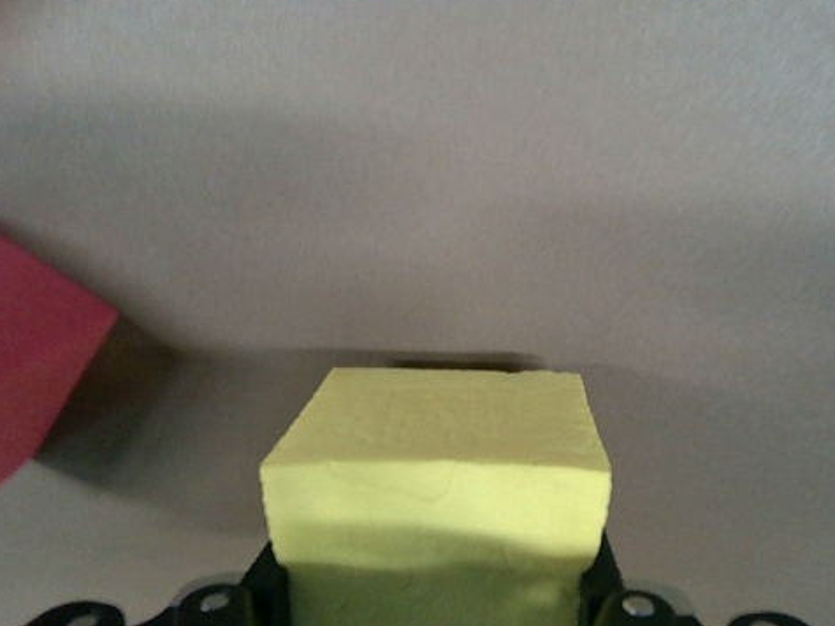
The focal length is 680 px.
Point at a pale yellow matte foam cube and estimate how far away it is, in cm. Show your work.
Location: (436, 500)
Edges: (275, 544), (598, 544)
Span in the image = 598 - 275 = 323 px
Actual span ≈ 6.0 cm
Depth = focal length * actual span / span in the image = 680 * 6.0 / 323 = 12.6 cm
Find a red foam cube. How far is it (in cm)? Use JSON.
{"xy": [11, 333], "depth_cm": 16.1}
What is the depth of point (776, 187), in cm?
18.2
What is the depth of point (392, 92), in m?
0.175
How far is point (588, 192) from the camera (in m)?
0.183
